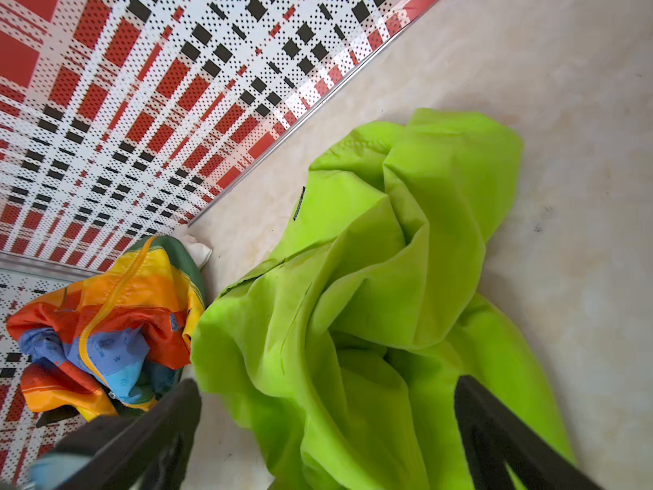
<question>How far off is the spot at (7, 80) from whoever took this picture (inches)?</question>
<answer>The spot at (7, 80) lies at roughly 15.3 inches from the camera.</answer>
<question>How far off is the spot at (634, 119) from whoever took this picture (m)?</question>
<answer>The camera is separated from the spot at (634, 119) by 0.186 metres.</answer>
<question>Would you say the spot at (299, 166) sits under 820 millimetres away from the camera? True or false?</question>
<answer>true</answer>
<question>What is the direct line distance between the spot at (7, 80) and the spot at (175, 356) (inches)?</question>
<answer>Taking depth into account, the spot at (7, 80) and the spot at (175, 356) are 17.2 inches apart.</answer>
